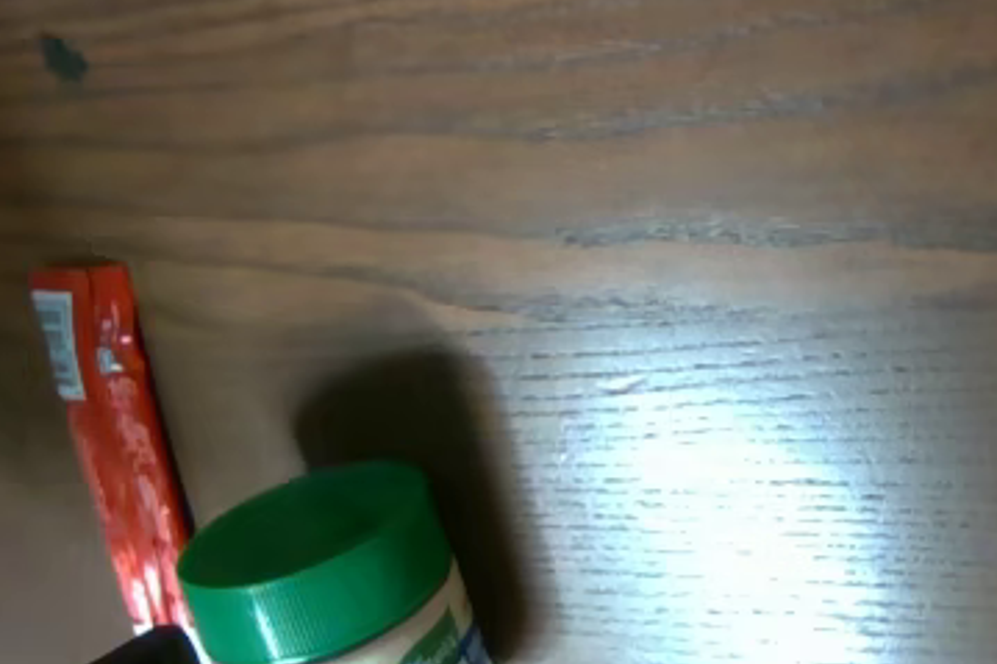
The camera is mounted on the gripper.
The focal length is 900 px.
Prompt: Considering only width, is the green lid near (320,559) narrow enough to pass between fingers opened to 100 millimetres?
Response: Yep.

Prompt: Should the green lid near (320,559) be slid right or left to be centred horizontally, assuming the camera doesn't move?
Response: Right.

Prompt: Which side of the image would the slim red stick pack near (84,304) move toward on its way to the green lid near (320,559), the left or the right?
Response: Right.

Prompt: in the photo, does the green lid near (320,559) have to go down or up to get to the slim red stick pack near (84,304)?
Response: Up.

